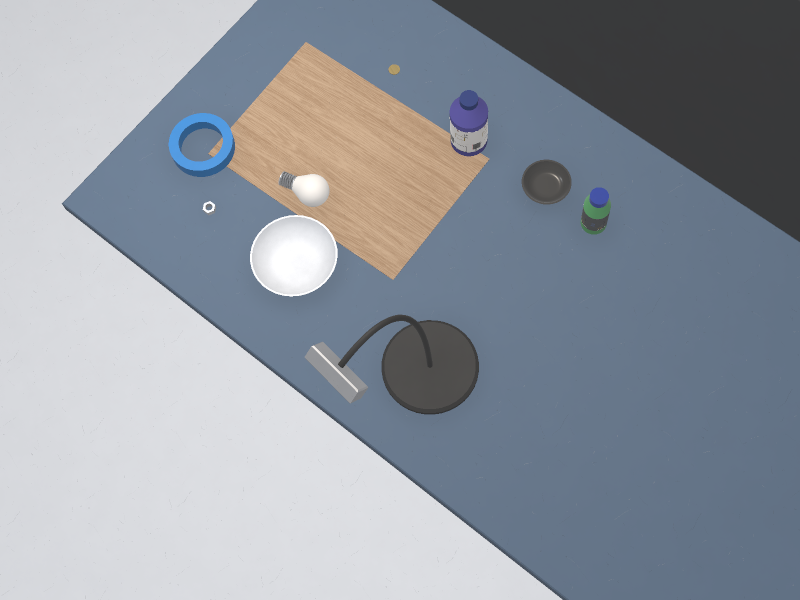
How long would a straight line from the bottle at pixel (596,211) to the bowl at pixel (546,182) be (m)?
0.14 m
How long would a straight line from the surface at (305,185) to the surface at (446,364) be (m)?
0.38 m
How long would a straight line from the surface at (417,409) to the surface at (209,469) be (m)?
0.89 m
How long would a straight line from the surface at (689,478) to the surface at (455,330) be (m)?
0.43 m
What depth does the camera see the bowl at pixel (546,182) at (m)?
2.17 m
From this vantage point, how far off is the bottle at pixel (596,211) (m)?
2.06 m
